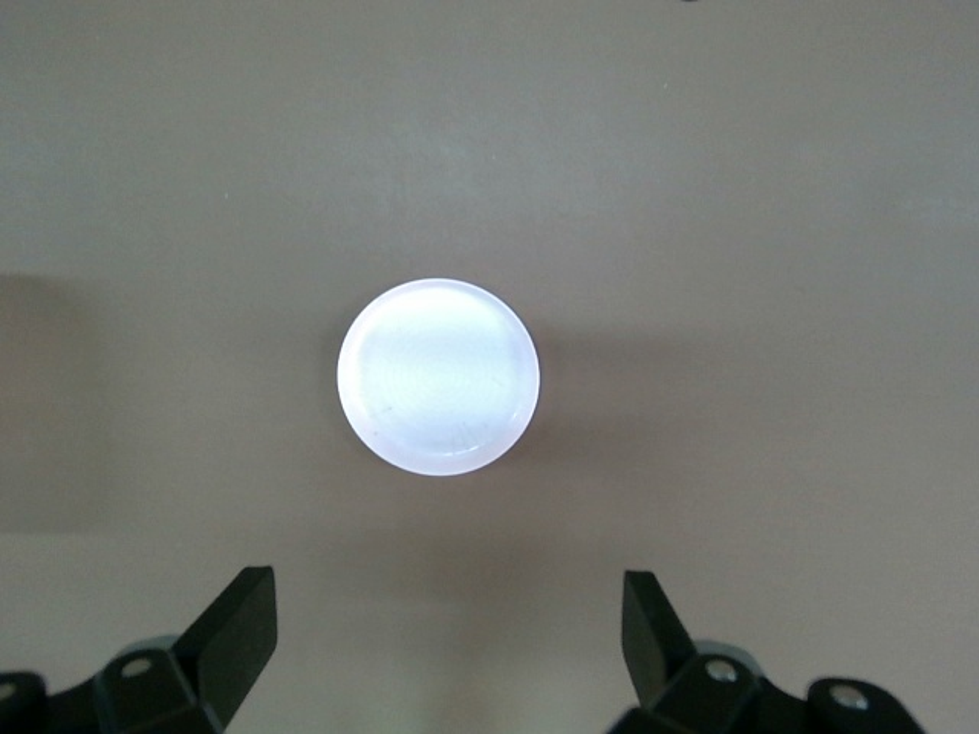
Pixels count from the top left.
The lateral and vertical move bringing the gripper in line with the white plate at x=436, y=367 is 3.8 centimetres to the left and 1.6 centimetres up.
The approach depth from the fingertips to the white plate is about 39.7 centimetres.
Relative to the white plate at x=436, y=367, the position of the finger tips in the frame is lower.
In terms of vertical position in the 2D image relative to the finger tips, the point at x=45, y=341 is further up.
